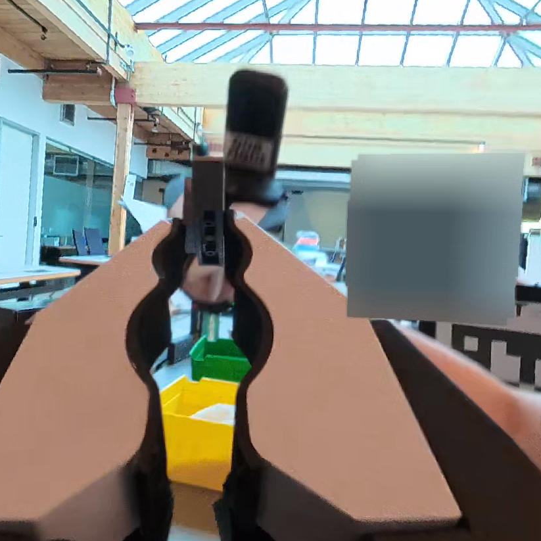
What distance separates the spot at (317, 384) from the camera?
0.084 m

For this image, determine the depth of the spot at (250, 435).
0.074 m

Report the depth value at the spot at (461, 408).
0.082 m

Could you estimate how far the spot at (20, 540) is from the camera?
0.059 m

Estimate depth: the spot at (487, 478).
0.072 m

what is distance between the spot at (20, 540) and the spot at (250, 435)
0.032 m

